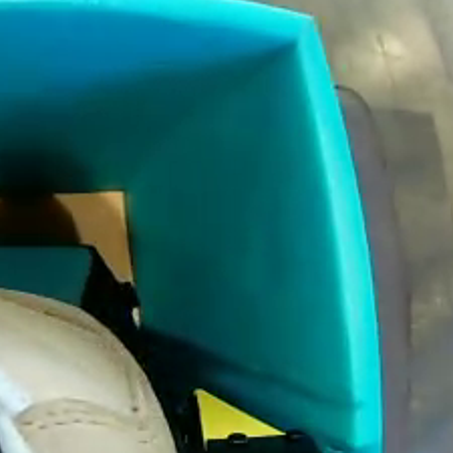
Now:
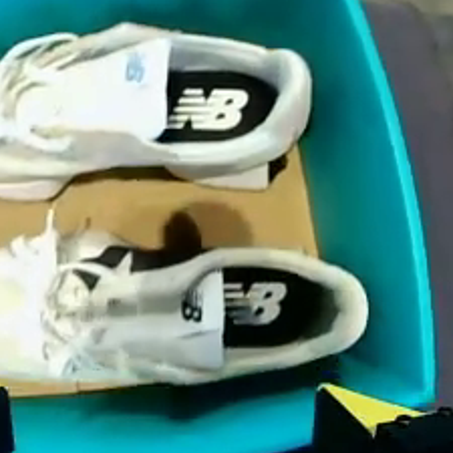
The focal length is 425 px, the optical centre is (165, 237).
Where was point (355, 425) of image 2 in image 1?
on the gripper
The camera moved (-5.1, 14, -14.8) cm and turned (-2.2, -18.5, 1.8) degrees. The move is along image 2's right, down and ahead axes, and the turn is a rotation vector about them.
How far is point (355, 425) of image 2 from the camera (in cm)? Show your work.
Same point in image 1: it moves with the camera, so can't triangulate
Depth by eye ≈ 8.2 cm
